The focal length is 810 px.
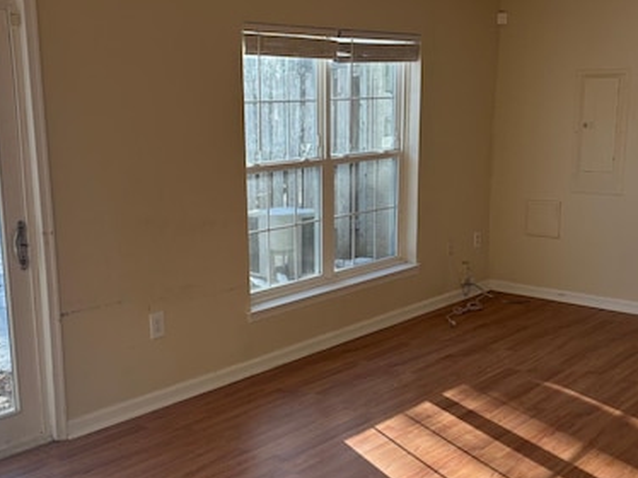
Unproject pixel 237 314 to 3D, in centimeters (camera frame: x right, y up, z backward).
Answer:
(-45, -42, -447)

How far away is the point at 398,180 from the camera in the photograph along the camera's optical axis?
18.6 feet

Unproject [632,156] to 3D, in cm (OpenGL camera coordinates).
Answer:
(216, 56, -571)

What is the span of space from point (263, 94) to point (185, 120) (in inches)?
26.1

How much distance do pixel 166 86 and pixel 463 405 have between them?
217 cm

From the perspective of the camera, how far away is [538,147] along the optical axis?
6165mm

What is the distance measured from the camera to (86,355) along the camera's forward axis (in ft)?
12.2

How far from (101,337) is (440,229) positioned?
9.75 feet

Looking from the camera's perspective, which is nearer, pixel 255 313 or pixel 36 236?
pixel 36 236

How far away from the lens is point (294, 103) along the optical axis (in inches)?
188

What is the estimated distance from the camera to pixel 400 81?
556 centimetres

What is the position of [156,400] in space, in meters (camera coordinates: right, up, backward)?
(-0.83, -0.82, -4.04)

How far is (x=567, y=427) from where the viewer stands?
151 inches

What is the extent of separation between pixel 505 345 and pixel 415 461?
1.85m

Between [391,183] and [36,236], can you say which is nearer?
[36,236]

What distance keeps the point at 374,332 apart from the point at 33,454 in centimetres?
255

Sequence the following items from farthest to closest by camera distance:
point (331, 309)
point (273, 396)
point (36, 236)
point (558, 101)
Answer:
point (558, 101), point (331, 309), point (273, 396), point (36, 236)

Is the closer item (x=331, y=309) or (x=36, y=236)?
(x=36, y=236)

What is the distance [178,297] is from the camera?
4126mm

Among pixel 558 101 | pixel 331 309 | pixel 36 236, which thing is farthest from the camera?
pixel 558 101

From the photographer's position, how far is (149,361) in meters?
4.00

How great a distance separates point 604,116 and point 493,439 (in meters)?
3.00

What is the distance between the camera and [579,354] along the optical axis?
493 centimetres
